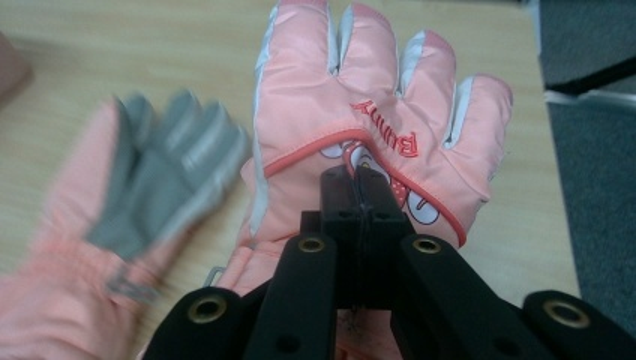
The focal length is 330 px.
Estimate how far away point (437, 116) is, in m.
0.131
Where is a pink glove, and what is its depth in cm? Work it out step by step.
Position in the image: (146, 176)
Edge pixels: (48, 193), (169, 266)
Apparent size = sqrt((169 - 48)^2 + (266 - 193)^2) = 141 px
True size: about 9.1 cm
Depth = focal length * true size / apparent size = 330 * 9.1 / 141 = 21.3 cm
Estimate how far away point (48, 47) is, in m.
0.387
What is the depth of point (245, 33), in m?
0.376
